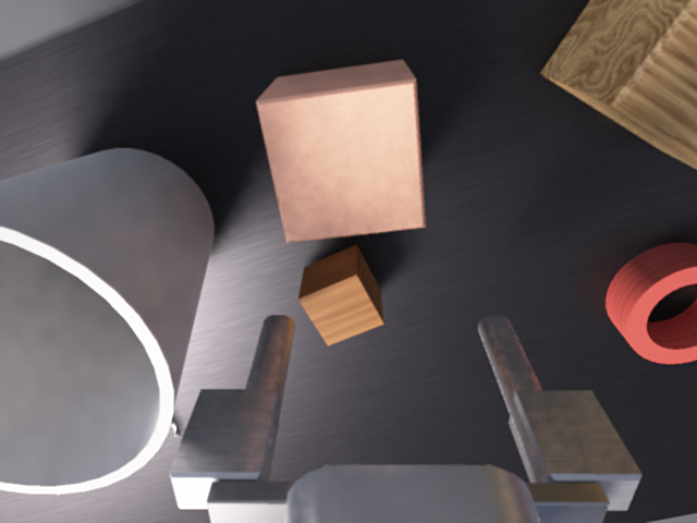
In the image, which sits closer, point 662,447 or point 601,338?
point 601,338

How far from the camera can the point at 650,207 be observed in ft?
0.636

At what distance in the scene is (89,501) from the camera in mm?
285

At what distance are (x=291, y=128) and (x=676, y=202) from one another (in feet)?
0.507

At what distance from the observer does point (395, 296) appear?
21.5cm

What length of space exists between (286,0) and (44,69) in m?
0.088

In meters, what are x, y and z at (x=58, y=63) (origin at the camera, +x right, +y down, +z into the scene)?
(-0.100, -0.068, 0.171)

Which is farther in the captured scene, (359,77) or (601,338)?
(601,338)

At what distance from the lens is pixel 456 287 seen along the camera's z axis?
8.36 inches

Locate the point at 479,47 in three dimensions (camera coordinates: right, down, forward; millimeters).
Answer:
(44, -72, 167)

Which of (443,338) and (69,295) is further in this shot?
(443,338)

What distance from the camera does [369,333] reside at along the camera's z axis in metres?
0.225

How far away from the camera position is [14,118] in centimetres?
18.0

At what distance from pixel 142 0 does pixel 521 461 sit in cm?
27.0

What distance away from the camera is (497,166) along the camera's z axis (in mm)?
187

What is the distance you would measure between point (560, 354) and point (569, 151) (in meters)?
0.097

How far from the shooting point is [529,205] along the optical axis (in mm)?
194
